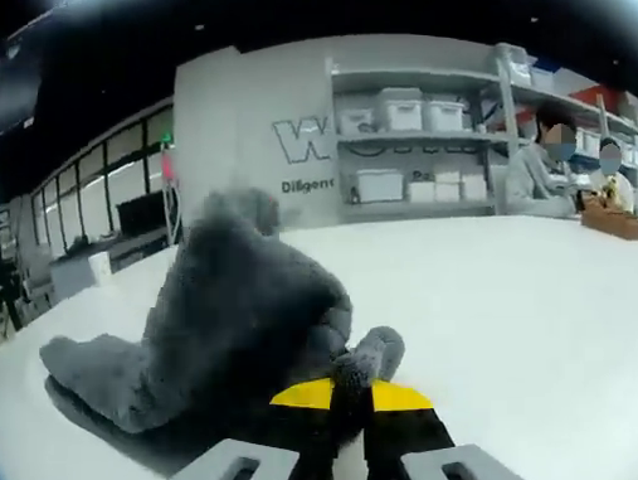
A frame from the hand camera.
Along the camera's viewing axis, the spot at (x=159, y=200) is 2.59 meters out.
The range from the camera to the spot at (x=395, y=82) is 1.97 meters.
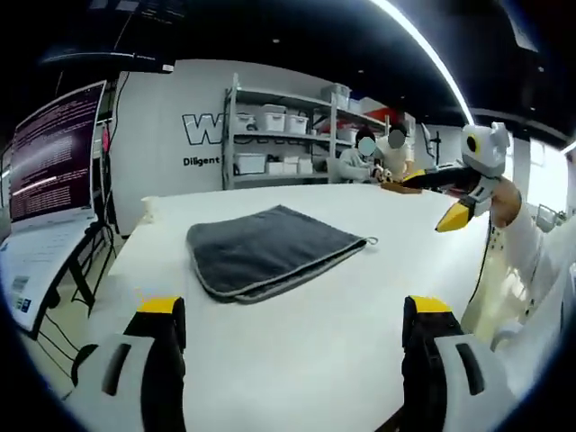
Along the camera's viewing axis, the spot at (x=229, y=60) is 2.09 meters out.
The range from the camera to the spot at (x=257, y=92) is 1.97 meters.
